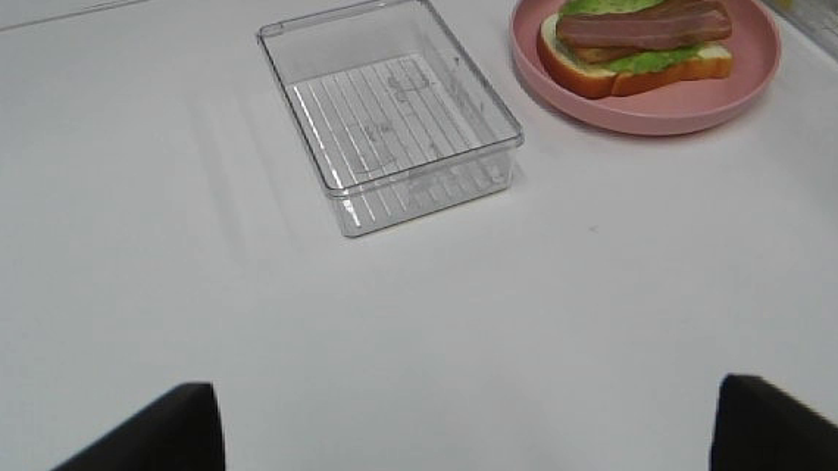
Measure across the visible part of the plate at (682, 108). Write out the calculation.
Physical size ≈ 20.4 cm
Edges: (512, 47), (779, 47)
Size in the image = 779 - 512 = 267 px
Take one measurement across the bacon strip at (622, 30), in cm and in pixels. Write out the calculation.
Physical size ≈ 13.3 cm
Edges: (564, 42), (724, 10)
Size in the image = sqrt((724 - 564)^2 + (42 - 10)^2) = 163 px
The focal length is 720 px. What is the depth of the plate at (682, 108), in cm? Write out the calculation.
Depth = focal length * physical size / size in the image = 720 * 20.4 / 267 = 55.0 cm
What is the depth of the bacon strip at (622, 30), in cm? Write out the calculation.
Depth = focal length * physical size / size in the image = 720 * 13.3 / 163 = 58.7 cm
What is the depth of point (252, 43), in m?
0.611
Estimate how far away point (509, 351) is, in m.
0.415
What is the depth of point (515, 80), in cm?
58.1
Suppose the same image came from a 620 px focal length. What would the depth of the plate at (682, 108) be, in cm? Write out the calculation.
Depth = focal length * physical size / size in the image = 620 * 20.4 / 267 = 47.4 cm
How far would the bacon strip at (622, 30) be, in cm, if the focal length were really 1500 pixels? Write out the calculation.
Depth = focal length * physical size / size in the image = 1500 * 13.3 / 163 = 122.4 cm
